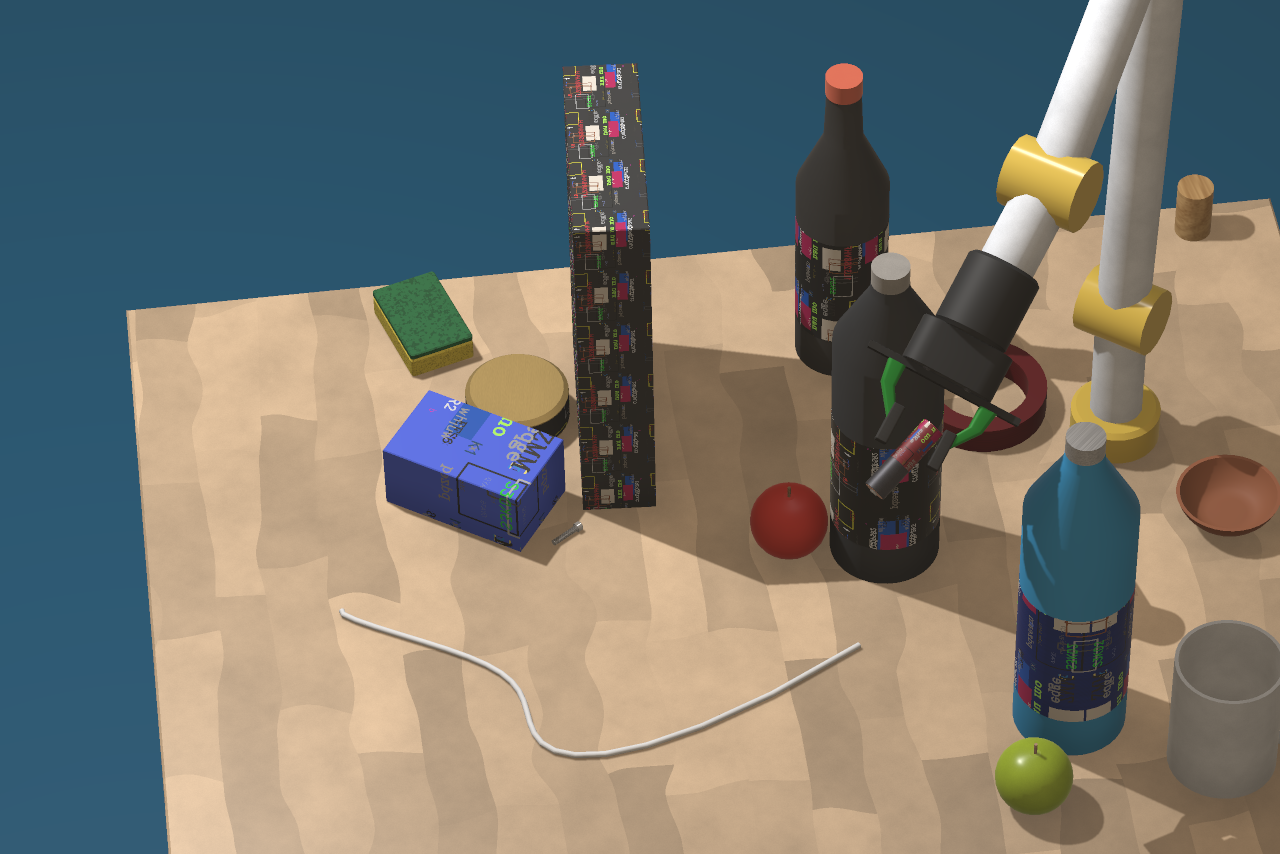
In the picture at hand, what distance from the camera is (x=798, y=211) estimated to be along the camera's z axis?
428.8 centimetres

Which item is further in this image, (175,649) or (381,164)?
(381,164)

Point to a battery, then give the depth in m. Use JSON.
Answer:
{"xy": [903, 459], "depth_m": 3.901}

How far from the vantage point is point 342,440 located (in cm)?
434.8

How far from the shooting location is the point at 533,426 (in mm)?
4313

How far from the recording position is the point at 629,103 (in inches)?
163.88

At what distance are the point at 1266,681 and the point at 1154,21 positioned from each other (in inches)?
20.20

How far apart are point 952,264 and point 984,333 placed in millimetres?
592

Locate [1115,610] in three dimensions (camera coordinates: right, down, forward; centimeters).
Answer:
(35.8, 13.8, 399.4)

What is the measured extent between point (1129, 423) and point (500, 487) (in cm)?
51.5

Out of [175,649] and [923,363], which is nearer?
[923,363]

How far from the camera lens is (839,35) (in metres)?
5.58

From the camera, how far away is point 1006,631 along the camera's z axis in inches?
165.01

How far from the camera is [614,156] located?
4.12 meters

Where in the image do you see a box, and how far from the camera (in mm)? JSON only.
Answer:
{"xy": [610, 285], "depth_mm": 4107}

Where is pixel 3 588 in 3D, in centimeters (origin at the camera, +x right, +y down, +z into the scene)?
(-60.7, 15.4, 506.1)

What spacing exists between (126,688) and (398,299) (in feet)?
2.32

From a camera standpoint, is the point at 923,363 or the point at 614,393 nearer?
the point at 923,363

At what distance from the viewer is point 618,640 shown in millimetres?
4192
